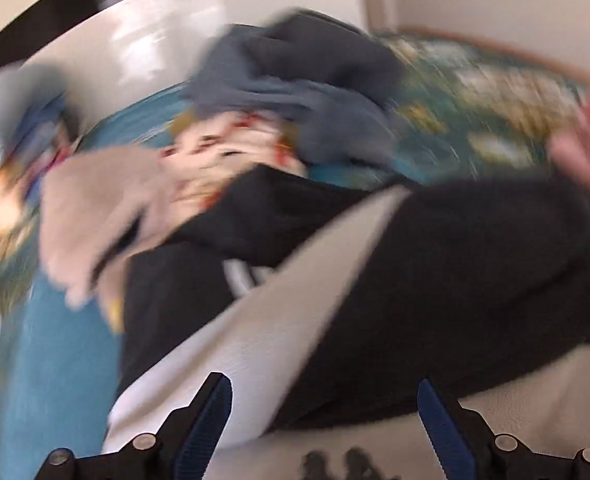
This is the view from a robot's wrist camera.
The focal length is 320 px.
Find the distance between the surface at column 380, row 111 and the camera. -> around 35.6 centimeters
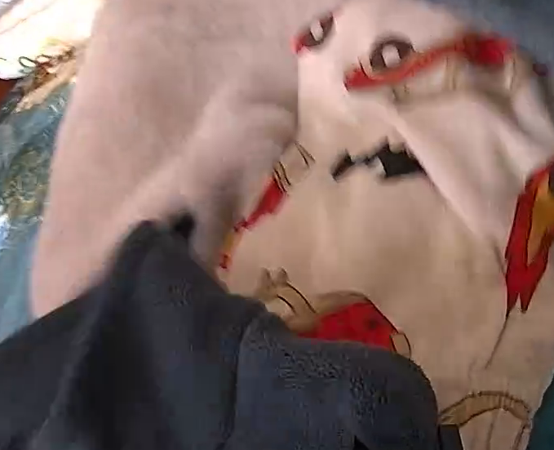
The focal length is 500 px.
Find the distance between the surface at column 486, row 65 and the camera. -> around 15.5 centimeters
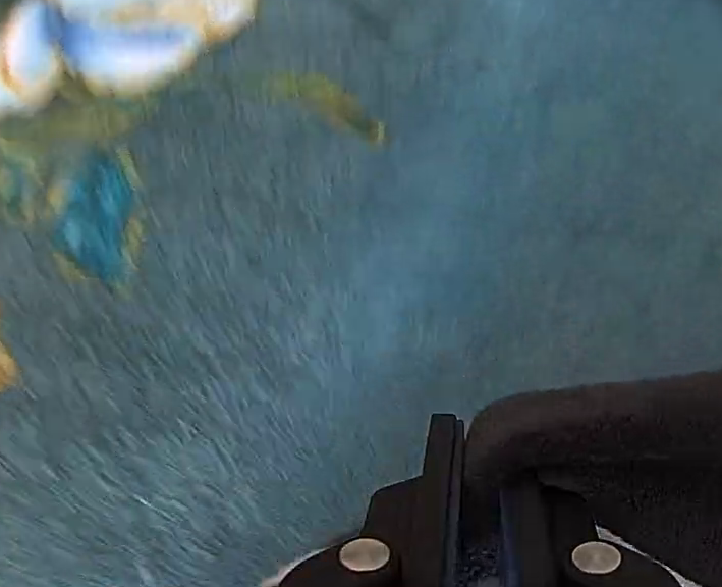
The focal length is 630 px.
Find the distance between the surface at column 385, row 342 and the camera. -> around 16.2 centimeters
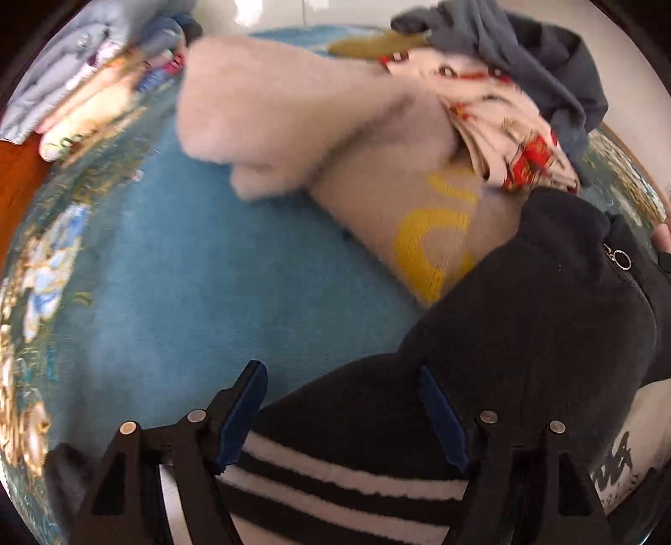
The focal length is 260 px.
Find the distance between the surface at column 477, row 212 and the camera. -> around 13.9 centimeters
